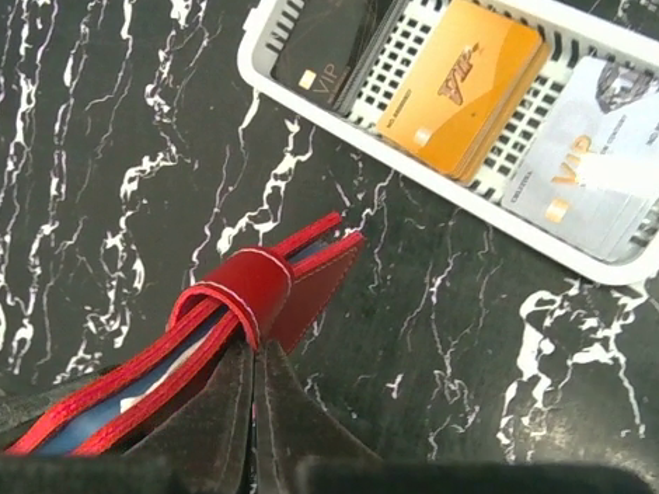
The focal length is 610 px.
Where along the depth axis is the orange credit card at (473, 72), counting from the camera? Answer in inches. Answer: Approx. 13.3 in.
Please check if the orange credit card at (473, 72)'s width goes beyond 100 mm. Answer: No.
